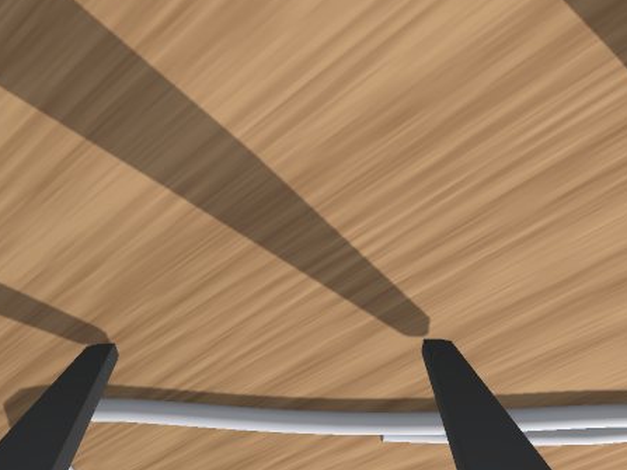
- greater camera distance (the surface at <324, 13>, the surface at <157, 313>): the surface at <157, 313>
- the surface at <216, 362> camera distance: 116 mm
- less depth (the surface at <563, 84> vs the surface at <529, 423>): the surface at <563, 84>
- the surface at <487, 37> depth from viewpoint: 76 mm
- distance from camera to the surface at <484, 94>: 82 mm
- the surface at <487, 37> to the surface at <324, 13> straight line: 29 mm
